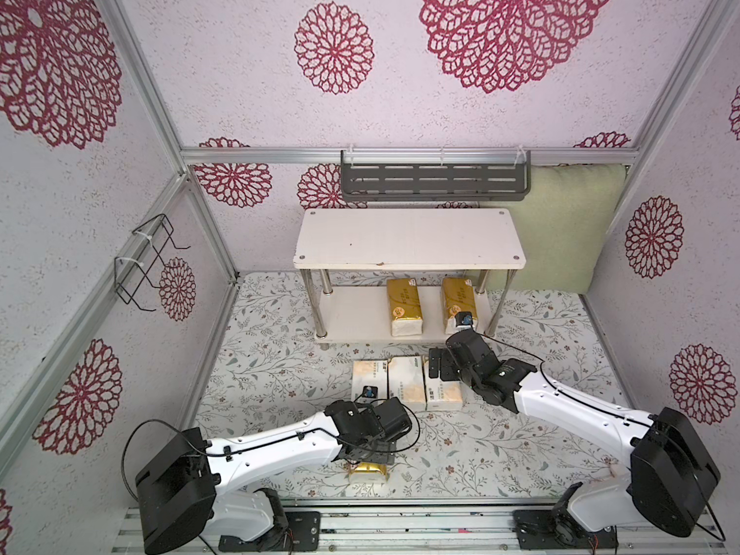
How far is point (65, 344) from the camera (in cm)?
61.2
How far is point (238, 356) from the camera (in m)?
1.039
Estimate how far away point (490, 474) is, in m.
0.831
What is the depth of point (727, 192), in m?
0.728
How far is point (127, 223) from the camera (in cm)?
78.3
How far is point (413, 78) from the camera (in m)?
0.834
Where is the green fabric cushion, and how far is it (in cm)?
(564, 222), 99.9 cm
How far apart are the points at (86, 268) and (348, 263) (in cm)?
48.7
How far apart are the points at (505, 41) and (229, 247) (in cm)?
96.3
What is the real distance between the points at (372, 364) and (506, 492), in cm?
42.5
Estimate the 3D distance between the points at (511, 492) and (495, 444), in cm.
10.7
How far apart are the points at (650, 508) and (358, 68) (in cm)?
95.6
